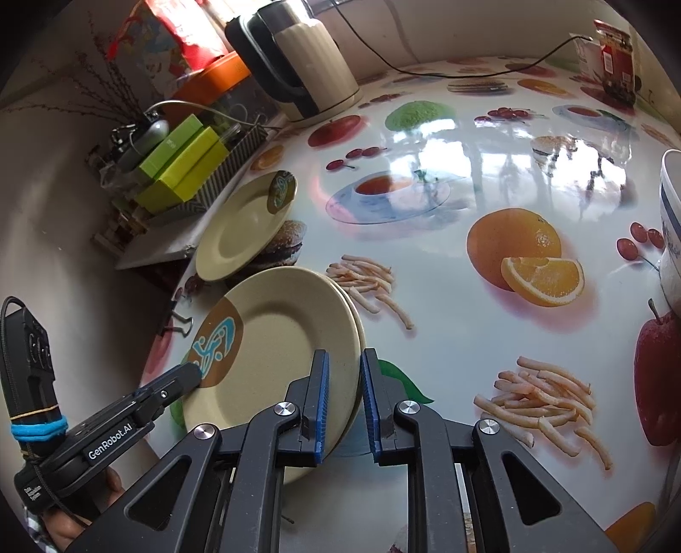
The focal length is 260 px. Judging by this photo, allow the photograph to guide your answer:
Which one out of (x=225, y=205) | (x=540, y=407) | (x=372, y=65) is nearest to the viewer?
(x=540, y=407)

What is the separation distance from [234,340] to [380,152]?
0.224m

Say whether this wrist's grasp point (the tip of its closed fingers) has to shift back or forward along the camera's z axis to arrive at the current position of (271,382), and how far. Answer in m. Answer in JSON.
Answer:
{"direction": "forward", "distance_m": 0.020}

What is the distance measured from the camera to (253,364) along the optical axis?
162mm

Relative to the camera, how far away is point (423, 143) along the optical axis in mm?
222

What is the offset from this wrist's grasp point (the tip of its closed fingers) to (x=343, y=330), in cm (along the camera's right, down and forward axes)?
(0.1, -1.6, 0.2)

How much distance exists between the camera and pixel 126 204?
601mm

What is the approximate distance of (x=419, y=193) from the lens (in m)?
0.190

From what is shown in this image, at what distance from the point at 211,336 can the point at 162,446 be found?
0.474ft

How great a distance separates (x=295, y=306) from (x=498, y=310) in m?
0.119

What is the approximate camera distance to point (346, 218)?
21.2 centimetres

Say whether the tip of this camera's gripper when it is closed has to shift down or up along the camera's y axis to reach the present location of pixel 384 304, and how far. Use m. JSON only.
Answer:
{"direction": "up", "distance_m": 0.027}

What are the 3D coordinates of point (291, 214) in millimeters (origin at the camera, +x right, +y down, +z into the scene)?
(-49, -76, 254)

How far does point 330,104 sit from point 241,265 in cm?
31.1

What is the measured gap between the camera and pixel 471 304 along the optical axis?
13.2 centimetres

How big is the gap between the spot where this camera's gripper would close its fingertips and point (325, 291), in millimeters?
40

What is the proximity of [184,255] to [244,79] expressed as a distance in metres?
0.426

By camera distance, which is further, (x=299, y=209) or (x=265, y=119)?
(x=265, y=119)

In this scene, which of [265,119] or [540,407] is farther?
[265,119]

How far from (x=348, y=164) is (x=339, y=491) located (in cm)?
28.3

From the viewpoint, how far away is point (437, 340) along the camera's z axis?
132 mm

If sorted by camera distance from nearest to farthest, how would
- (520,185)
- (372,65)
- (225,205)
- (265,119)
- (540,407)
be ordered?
(540,407)
(520,185)
(225,205)
(372,65)
(265,119)

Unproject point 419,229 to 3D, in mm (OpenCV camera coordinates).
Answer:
(55, -41, 173)

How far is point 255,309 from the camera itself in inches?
6.96

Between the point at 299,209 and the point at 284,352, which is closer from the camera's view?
the point at 284,352

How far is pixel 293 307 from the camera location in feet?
0.526

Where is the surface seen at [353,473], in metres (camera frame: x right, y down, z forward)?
(0.007, 0.098, 0.114)
